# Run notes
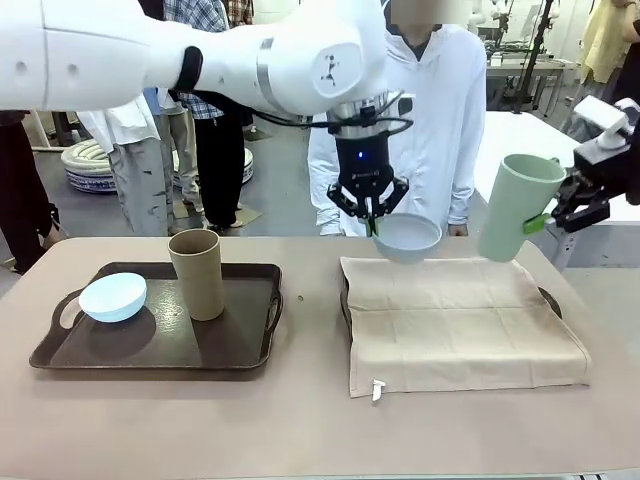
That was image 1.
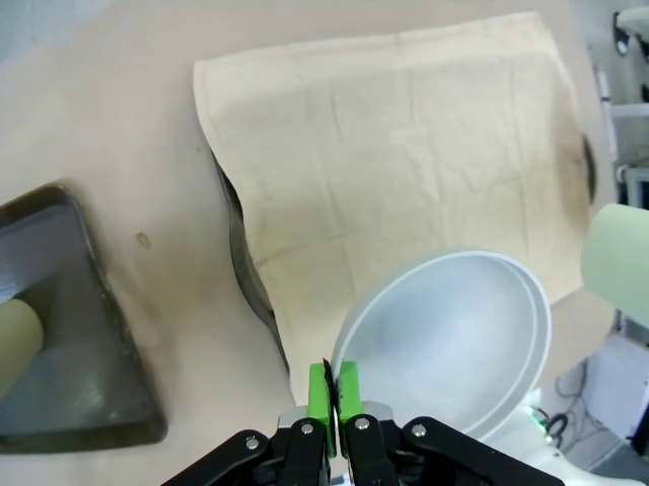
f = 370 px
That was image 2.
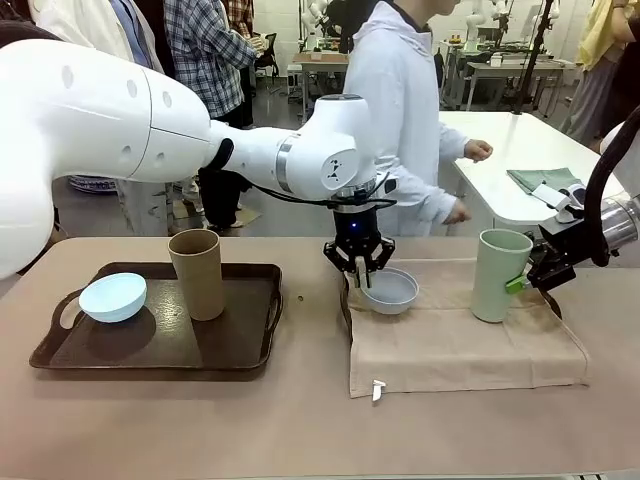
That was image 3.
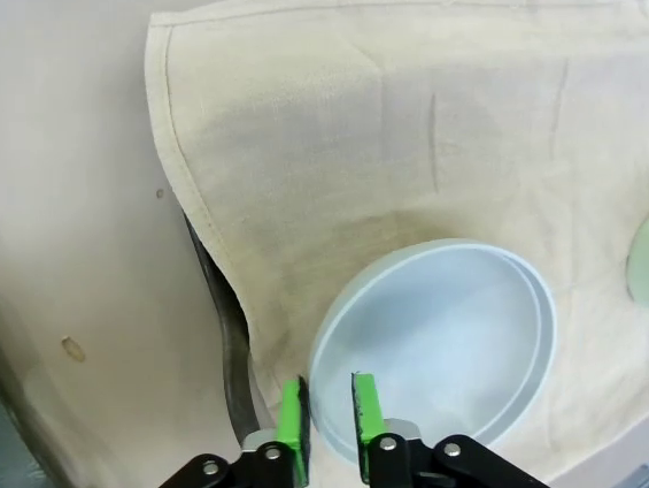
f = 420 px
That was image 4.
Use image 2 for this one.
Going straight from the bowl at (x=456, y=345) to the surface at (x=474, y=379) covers 0.02 m.
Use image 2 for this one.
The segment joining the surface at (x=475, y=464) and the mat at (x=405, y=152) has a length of 0.30 m.
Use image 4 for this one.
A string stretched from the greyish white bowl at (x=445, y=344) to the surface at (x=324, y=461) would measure 0.10 m.
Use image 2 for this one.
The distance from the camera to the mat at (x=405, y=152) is 0.33 m.
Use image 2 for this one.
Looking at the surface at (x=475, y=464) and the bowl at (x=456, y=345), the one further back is the bowl at (x=456, y=345).
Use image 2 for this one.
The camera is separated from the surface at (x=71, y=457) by 0.35 m.
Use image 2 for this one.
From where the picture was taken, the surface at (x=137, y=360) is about 0.33 m away.
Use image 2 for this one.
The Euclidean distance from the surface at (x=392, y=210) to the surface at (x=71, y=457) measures 0.51 m.
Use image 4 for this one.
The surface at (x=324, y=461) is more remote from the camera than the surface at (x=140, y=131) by 0.04 m.
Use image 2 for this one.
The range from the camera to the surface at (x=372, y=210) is 0.34 m.
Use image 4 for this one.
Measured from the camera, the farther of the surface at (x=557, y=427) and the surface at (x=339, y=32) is the surface at (x=557, y=427).
